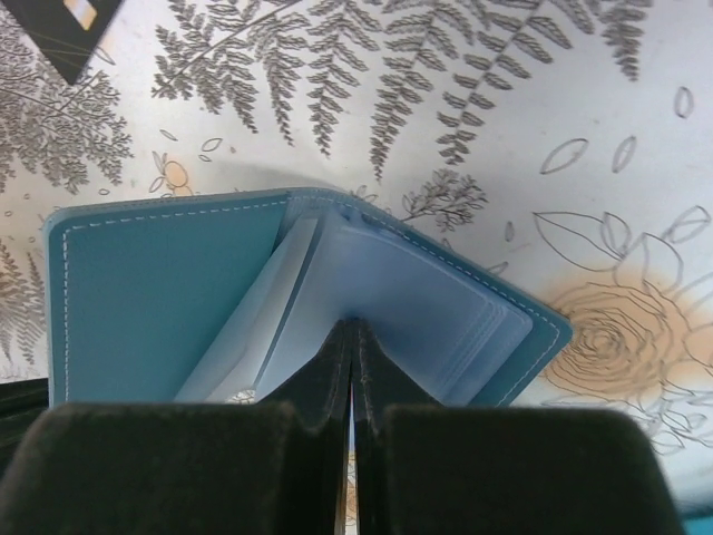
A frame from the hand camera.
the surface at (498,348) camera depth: 14cm
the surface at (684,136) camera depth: 10cm
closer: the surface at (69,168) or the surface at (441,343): the surface at (441,343)
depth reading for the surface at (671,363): 12cm
